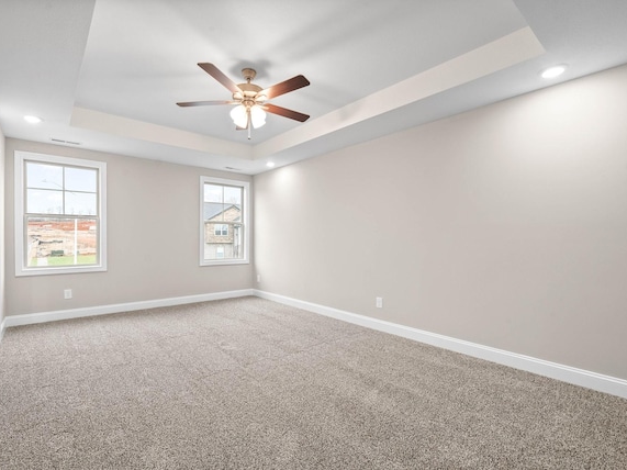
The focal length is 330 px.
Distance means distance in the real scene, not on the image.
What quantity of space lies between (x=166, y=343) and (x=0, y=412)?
58.9 inches

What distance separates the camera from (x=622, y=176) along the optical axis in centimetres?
251

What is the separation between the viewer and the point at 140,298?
5033 millimetres

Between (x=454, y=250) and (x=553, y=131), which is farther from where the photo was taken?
(x=454, y=250)

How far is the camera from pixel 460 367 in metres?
2.97

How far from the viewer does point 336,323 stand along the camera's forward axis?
14.4ft

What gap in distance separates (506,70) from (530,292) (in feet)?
6.07

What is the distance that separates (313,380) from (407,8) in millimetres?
2770

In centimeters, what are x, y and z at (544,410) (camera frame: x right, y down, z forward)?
(156, 119, 227)

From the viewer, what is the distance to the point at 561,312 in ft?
9.10

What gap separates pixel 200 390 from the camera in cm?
244

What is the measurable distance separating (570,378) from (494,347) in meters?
0.57

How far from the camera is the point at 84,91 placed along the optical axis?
320cm

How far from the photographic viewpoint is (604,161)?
2.58 metres

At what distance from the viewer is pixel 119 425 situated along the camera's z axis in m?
1.95

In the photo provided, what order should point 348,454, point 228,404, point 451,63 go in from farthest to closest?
1. point 451,63
2. point 228,404
3. point 348,454

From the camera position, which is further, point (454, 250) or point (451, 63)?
point (454, 250)

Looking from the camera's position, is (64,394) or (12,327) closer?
(64,394)

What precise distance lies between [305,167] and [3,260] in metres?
4.17

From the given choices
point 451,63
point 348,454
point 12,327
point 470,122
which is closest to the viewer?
point 348,454

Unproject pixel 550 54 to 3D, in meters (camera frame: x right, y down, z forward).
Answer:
(1.65, -1.26, 2.34)

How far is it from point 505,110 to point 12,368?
500 centimetres

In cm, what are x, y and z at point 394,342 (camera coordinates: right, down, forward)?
(90, 120, 367)
